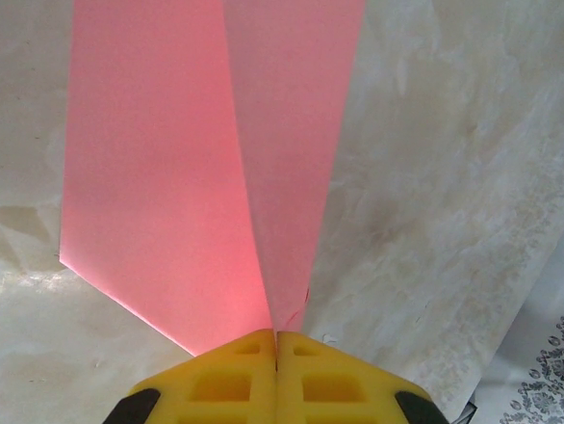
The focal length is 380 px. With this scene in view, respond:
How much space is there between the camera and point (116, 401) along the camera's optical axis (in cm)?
14.4

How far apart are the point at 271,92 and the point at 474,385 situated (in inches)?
23.44

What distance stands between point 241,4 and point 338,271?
0.138 meters

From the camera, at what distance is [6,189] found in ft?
0.307

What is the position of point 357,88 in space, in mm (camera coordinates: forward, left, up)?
(157, -31, 51)

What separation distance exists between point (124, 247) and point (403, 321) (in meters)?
0.233

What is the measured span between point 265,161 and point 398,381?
91 mm

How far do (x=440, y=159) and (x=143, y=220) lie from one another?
17.6 centimetres

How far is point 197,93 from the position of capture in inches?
4.41

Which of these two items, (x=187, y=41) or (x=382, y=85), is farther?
(x=382, y=85)

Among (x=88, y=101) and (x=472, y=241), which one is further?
(x=472, y=241)

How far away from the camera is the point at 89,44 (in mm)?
91

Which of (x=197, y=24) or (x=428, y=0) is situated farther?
(x=428, y=0)

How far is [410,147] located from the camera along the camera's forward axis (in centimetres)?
19.9

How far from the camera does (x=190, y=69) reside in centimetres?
10.8

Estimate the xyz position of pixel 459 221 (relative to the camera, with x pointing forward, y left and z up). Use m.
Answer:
(0.277, -0.129, -0.007)

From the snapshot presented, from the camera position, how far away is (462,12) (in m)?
0.180

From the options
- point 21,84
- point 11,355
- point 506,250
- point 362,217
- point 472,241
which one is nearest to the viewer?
point 21,84

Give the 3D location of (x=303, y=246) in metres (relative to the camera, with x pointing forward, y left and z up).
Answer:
(0.176, -0.010, -0.016)

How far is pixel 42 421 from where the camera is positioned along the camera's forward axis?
12.7 cm

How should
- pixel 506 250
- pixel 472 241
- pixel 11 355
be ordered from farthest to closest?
1. pixel 506 250
2. pixel 472 241
3. pixel 11 355

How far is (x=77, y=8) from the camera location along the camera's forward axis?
8.7 cm

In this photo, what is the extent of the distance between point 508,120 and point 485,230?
10.0cm
